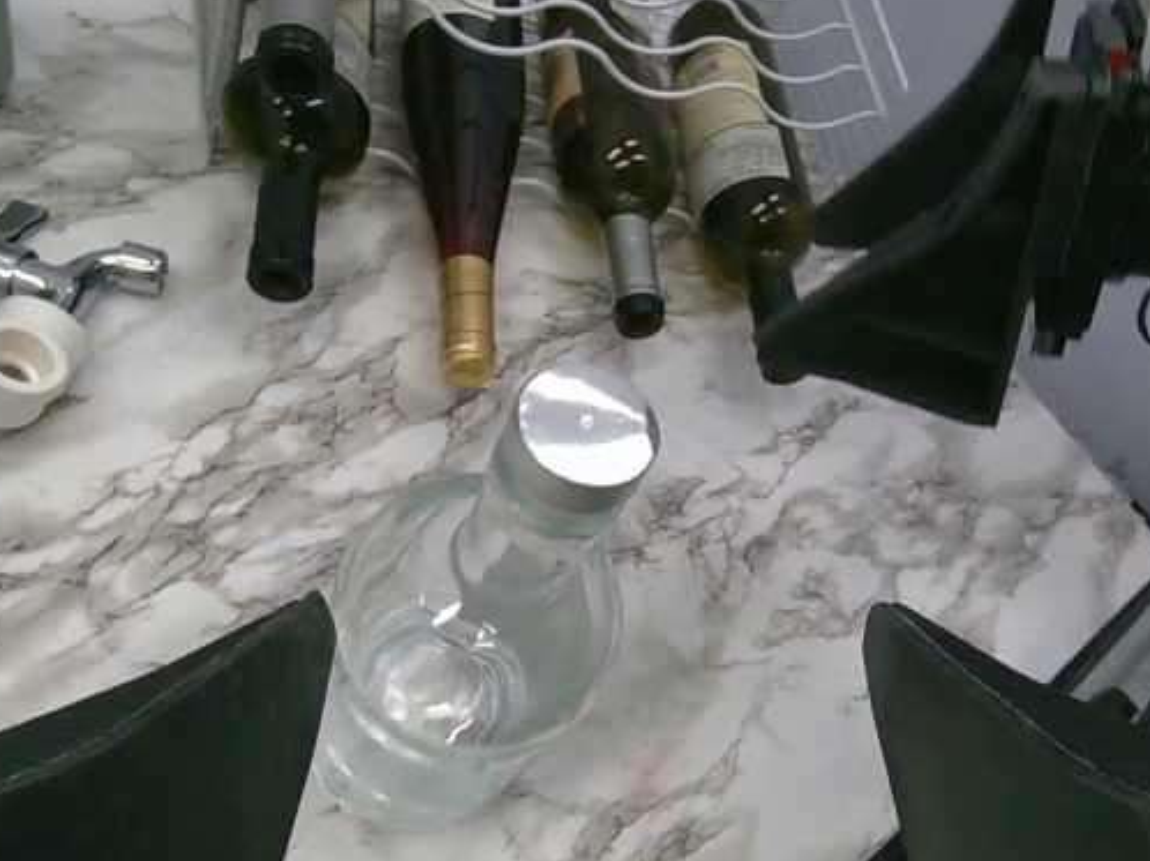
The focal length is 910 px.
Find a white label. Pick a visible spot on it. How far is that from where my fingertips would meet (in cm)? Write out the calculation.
Where the fingertips would meet: pixel (596, 624), depth ≈ 14.9 cm
White label: pixel (740, 153), depth ≈ 54.8 cm
Forward = object depth - fingertip depth = 54.8 - 14.9 = 39.9 cm
Right of the fingertips ≈ 6.9 cm
Down from the fingertips ≈ -23.5 cm
Distance = sqrt(forward^2 + right^2 + down^2) = sqrt(39.9^2 + 6.9^2 + (-23.5)^2) = 46.8 cm
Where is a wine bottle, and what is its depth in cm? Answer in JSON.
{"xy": [608, 130], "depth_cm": 52.0}
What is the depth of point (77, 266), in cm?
41.5
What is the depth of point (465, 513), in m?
0.258
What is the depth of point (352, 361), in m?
0.468
